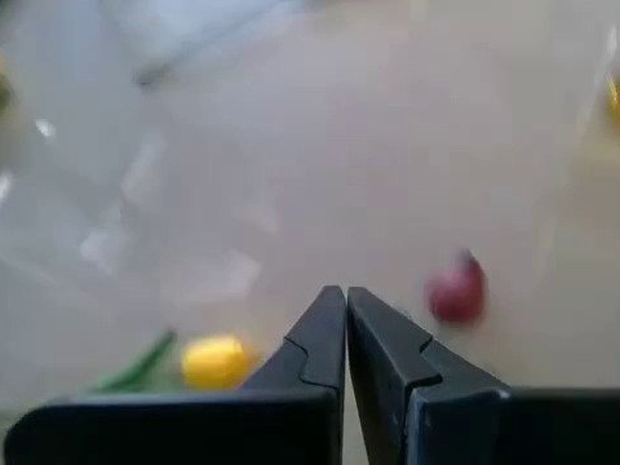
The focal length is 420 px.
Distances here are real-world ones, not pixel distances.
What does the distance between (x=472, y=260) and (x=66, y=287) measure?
0.35 metres

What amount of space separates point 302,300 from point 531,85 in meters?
0.25

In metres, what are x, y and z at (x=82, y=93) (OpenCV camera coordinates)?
(-0.256, -0.156, 0.466)

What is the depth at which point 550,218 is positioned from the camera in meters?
0.29

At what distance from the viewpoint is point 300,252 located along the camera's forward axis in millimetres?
329

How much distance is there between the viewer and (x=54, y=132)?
0.46m

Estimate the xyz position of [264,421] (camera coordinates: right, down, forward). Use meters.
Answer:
(-0.004, 0.016, 0.035)

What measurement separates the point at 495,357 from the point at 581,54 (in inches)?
9.70

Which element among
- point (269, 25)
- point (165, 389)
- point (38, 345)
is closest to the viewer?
point (165, 389)

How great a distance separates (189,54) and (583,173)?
0.38 meters

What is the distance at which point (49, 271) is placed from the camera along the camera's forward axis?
389 millimetres

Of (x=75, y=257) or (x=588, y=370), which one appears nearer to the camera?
(x=588, y=370)

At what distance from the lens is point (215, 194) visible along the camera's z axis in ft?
1.21

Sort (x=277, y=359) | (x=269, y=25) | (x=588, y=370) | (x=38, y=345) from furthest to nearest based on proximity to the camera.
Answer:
(x=269, y=25) > (x=38, y=345) > (x=588, y=370) > (x=277, y=359)

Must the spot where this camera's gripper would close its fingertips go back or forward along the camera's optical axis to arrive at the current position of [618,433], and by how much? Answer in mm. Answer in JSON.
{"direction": "back", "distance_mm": 74}

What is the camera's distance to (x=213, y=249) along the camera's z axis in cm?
35.1

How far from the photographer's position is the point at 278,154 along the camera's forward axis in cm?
36.7

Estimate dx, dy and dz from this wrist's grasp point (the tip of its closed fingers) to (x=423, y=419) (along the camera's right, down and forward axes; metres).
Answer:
(0.003, 0.006, -0.056)

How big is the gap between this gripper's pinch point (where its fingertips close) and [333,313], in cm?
2.4

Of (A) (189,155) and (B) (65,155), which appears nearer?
(A) (189,155)

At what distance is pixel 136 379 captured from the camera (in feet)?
1.06

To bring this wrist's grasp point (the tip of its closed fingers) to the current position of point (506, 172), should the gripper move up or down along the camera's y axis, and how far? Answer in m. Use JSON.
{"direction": "up", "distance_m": 0.063}

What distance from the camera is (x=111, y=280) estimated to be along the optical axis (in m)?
0.37

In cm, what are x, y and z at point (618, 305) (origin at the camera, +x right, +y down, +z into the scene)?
(19.4, 4.6, 25.9)

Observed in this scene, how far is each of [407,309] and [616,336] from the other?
127 mm

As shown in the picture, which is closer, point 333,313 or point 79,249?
point 333,313

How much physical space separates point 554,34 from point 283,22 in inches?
9.73
